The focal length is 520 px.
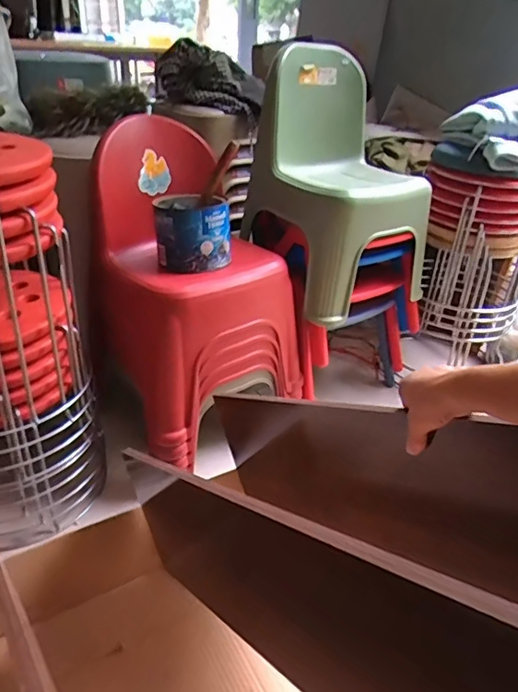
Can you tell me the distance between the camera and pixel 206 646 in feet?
2.838

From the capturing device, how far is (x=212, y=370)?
107.5 cm

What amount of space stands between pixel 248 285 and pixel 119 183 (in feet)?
1.182

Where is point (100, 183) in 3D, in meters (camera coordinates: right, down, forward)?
(-0.333, -0.341, 1.091)

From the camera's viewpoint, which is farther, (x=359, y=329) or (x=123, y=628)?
(x=359, y=329)

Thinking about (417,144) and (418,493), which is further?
(417,144)

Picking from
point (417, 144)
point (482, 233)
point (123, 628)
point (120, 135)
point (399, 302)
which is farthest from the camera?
point (417, 144)

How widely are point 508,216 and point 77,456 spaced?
1138 millimetres

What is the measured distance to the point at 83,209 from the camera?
1135 mm

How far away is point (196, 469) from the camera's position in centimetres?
110.9

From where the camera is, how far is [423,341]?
5.745ft

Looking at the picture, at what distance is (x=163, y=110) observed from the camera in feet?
4.703

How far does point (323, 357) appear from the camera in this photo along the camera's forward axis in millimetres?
1242

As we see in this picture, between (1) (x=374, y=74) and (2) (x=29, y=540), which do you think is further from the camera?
(1) (x=374, y=74)

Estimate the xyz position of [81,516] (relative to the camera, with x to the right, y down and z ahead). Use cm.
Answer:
(-38.1, 36.5, 111.8)

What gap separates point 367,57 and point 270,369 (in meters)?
1.254

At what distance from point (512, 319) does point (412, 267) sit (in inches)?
15.05

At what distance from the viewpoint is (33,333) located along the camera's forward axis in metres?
0.879

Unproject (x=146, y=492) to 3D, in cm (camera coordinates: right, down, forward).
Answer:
(-20.3, 26.3, 93.9)

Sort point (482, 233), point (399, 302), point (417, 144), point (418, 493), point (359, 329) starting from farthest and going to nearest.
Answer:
point (359, 329)
point (417, 144)
point (399, 302)
point (482, 233)
point (418, 493)

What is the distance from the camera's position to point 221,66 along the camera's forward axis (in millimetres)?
1379

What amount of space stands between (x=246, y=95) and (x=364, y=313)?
2.107 ft

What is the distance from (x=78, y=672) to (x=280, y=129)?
1264 mm
